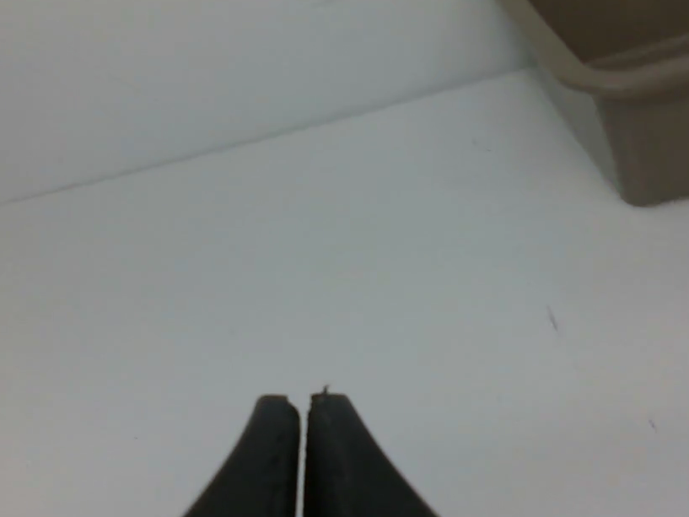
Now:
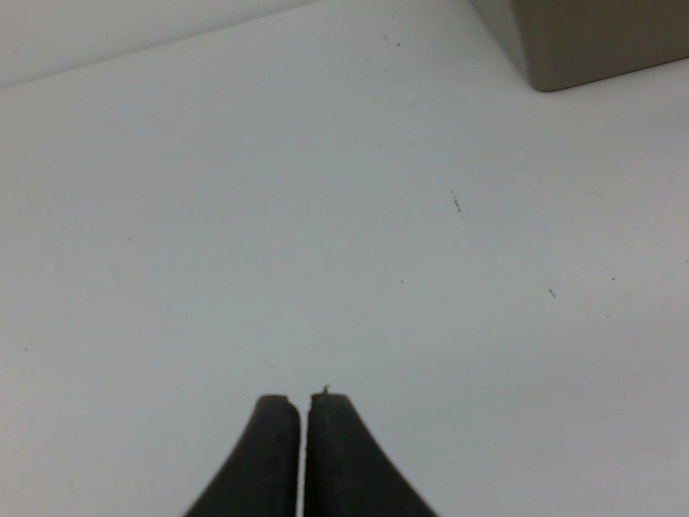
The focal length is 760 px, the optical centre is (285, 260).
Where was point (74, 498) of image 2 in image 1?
out of view
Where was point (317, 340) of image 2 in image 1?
[408, 448]
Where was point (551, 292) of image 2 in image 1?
[646, 415]
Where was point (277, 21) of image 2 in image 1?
[370, 122]
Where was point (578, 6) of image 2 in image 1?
[673, 130]
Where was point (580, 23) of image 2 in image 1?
[675, 145]
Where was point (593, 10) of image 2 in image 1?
[688, 134]
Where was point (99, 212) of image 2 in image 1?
[198, 304]
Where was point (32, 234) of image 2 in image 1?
[136, 323]
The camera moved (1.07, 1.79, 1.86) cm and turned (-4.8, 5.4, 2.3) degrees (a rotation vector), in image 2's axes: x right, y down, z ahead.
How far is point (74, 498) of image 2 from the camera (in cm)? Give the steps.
Match in image 1: out of view, so can't triangulate
Depth by eye: about 28.7 cm
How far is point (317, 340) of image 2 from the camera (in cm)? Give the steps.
Match in image 1: (408, 448)
Lens distortion: small
With the camera's turn undone = (408, 448) rotated by (4.8, -5.4, -2.3) degrees = (340, 376)
Shift in y = 376 - 340 = 36 px
Pixels from centre = 376 - 260 = 116 px
Depth = (focal length * move down - pixels from centre * move ahead) / shift = (760 * 1.79 - 116 * 1.86) / 36 = (1360.4 - 215.76) / 36 = 1144.64 / 36 = 31.8 cm
